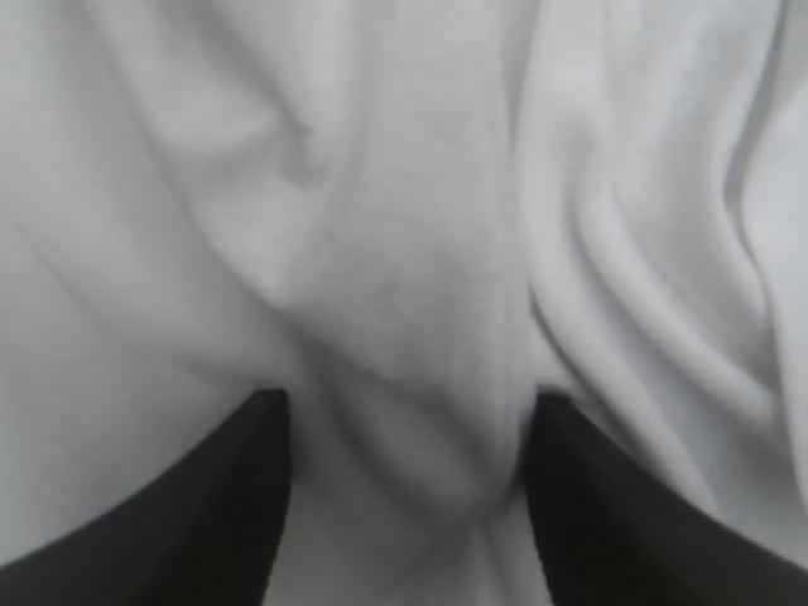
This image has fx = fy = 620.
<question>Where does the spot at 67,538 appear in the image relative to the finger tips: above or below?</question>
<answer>Below.</answer>
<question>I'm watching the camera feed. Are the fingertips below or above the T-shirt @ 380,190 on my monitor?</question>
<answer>Below.</answer>
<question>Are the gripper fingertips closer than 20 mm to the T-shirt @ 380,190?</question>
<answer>No.</answer>
